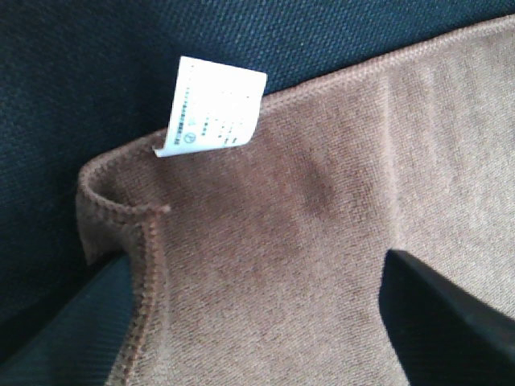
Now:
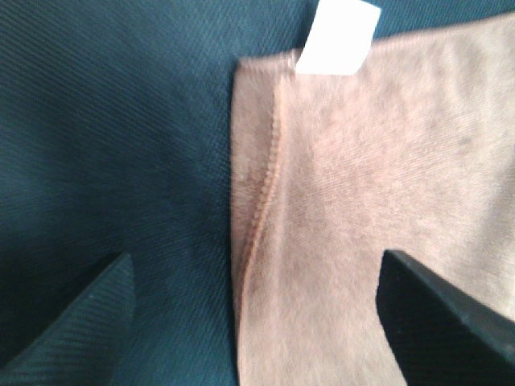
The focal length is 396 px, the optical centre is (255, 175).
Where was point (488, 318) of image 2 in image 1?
on the gripper
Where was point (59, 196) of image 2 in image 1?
out of view
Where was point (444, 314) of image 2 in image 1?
on the gripper
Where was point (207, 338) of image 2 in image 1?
out of view
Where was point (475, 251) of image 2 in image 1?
hidden
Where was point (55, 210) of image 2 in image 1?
out of view
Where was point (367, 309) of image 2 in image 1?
out of view
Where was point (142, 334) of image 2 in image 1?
out of view
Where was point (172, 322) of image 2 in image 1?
out of view
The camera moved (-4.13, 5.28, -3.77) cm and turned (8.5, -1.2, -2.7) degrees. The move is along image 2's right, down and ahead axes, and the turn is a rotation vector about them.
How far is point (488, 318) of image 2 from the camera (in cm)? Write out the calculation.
Match in image 1: it moves with the camera, so can't triangulate
Estimated depth ≈ 8.1 cm
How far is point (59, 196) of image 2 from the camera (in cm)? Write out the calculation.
Match in image 1: out of view, so can't triangulate
Estimated depth ≈ 12.9 cm
